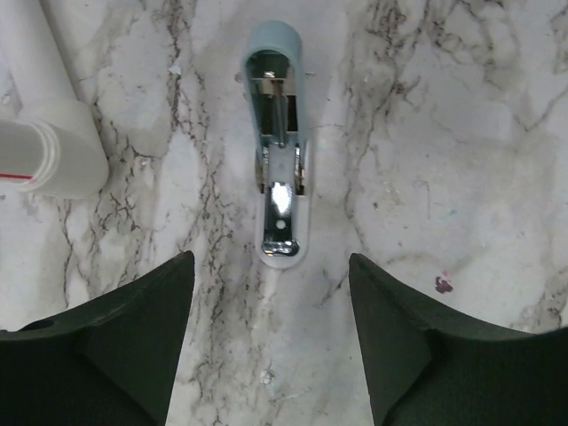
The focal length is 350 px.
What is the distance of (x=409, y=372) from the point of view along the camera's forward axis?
0.076 metres

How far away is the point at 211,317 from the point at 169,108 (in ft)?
0.393

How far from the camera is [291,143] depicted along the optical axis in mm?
164

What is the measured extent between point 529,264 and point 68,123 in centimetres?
24.1

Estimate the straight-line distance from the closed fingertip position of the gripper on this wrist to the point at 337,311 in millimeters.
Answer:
58

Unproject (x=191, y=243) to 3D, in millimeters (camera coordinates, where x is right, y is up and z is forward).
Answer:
(-53, -15, 194)

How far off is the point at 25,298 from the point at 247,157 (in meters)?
0.159

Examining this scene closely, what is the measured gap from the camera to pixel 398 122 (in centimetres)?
18.1

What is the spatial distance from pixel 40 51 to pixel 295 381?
0.223m

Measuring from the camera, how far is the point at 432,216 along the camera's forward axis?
0.587 feet

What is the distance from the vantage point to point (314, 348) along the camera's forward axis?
185 mm

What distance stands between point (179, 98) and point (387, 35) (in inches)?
4.66

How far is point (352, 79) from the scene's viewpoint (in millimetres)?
185

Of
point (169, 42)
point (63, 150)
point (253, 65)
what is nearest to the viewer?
point (253, 65)

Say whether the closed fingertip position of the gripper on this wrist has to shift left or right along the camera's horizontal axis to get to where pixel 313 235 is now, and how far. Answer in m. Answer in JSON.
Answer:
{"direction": "right", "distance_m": 0.021}

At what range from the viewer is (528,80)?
17.4 centimetres

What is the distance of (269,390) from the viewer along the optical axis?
0.617 feet

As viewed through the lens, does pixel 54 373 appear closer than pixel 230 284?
Yes

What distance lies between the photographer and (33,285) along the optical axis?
0.676 ft

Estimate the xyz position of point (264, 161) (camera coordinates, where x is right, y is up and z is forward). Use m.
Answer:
(-0.011, 0.027, 0.173)

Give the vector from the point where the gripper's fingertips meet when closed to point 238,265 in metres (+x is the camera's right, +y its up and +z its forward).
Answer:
(-0.020, -0.008, 0.042)

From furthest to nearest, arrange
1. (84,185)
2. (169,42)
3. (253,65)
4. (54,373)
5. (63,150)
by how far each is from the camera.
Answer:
(169,42) > (84,185) > (63,150) > (253,65) > (54,373)

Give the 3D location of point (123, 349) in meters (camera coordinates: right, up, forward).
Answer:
(-0.040, -0.033, 0.085)

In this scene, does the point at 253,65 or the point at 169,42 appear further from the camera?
the point at 169,42

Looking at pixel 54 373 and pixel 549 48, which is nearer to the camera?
pixel 54 373

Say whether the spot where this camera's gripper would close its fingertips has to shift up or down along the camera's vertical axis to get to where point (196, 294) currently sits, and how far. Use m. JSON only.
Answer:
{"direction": "down", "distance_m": 0.024}

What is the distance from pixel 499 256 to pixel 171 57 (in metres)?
0.207
